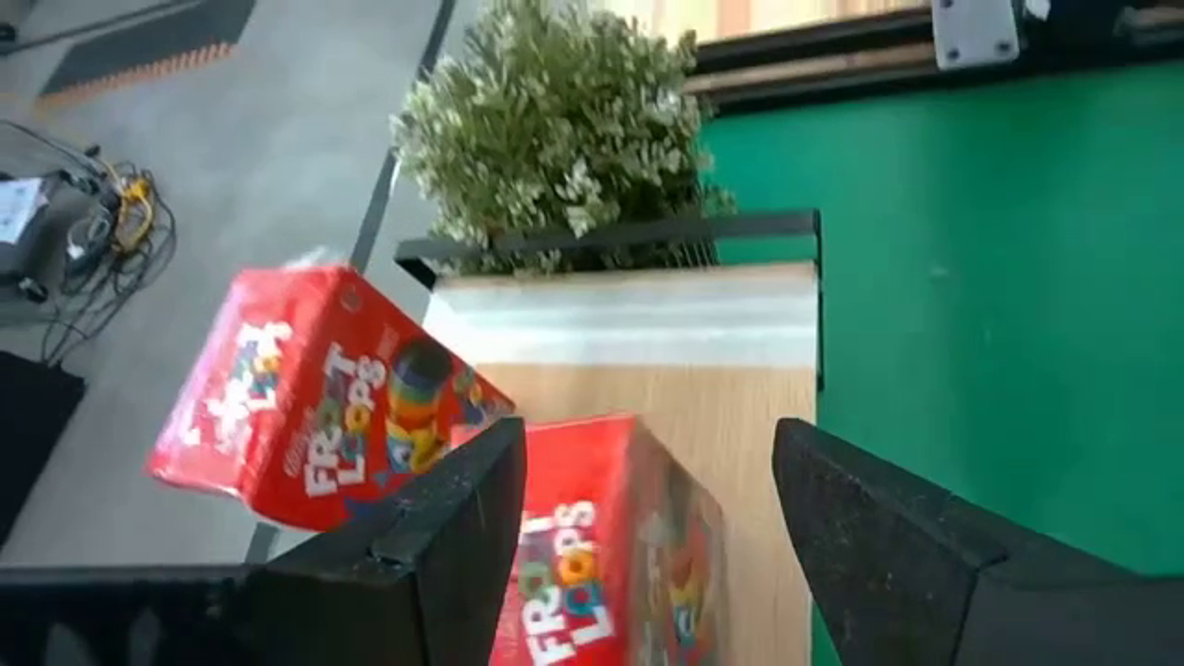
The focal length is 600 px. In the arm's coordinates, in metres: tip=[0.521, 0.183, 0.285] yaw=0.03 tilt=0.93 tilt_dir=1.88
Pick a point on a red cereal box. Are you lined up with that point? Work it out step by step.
Red cereal box: at (326, 398)
Where the gripper would land if it went straight down: (754, 563)
Offset right in the picture: about -0.103 m
Offset up in the picture: about 0.034 m
Picture right, in the arm's axes = (cos(yaw), sin(yaw)) = (cos(0.03), sin(0.03)) = (1.000, 0.030)
Picture up, in the arm's axes = (-sin(yaw), cos(yaw)) = (-0.030, 1.000)
Move = offset right * picture right + offset up * picture up = -0.103 * (1.000, 0.030) + 0.034 * (-0.030, 1.000) = (-0.104, 0.031) m
Target = tip + move = (0.521, 0.183) + (-0.104, 0.031) = (0.417, 0.214) m
Length of the move = sqrt((-0.104)^2 + 0.031^2) = 0.109 m
Lined up (within 0.02 m)? 0.109 >= 0.02, so no
